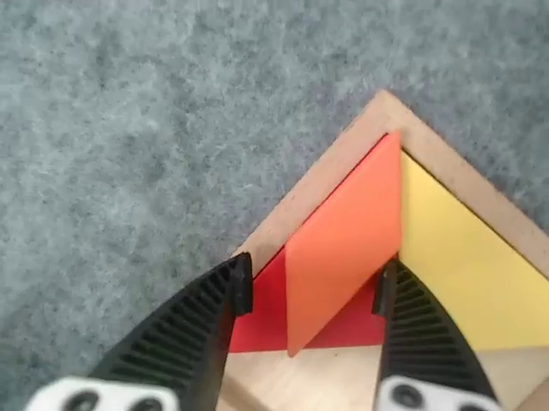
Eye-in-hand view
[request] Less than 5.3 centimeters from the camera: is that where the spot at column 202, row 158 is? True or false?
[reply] False.
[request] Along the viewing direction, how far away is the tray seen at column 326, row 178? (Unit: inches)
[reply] The depth is 4.8 inches.
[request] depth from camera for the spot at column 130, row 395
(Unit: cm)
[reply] Close to 7.2 centimeters.
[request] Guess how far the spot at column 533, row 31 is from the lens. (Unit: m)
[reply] Around 0.121 meters.
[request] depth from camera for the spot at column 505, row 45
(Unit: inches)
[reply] Approximately 4.8 inches.
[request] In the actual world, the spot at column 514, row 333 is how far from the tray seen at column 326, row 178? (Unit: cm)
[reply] About 8.0 centimeters, straight-line.
